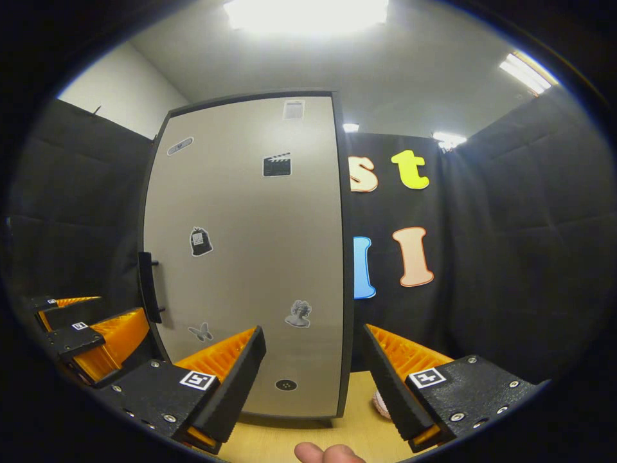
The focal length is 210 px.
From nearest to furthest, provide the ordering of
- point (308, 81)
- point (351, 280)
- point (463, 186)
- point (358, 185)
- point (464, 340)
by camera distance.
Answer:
point (351, 280)
point (464, 340)
point (463, 186)
point (358, 185)
point (308, 81)

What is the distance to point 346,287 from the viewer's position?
0.909ft

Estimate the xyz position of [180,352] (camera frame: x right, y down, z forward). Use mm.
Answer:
(-260, 271, 281)

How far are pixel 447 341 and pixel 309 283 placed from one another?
66.1 centimetres

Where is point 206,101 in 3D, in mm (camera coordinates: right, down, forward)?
(-225, -324, 321)

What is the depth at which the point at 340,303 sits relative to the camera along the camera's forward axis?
27.7cm

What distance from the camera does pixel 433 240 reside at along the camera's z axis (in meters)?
0.728

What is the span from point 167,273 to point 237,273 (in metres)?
0.144

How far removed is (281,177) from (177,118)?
0.327m

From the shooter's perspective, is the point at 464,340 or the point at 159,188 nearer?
the point at 159,188

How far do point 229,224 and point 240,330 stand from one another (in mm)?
193

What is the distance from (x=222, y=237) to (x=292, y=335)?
20.3cm

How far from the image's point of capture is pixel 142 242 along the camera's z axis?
0.297 meters

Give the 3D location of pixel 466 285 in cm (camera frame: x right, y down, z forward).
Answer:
(52.6, 19.9, 50.9)

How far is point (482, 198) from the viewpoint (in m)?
0.493

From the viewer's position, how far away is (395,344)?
10.6 centimetres

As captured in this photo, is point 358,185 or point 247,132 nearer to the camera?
point 247,132

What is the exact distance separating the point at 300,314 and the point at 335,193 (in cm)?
20.8

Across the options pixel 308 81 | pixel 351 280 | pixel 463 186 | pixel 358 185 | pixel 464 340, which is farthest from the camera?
pixel 308 81

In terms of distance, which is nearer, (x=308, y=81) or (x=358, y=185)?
(x=358, y=185)

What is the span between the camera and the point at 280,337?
0.279m

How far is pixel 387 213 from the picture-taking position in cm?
83.0

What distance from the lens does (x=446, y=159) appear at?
0.699 m
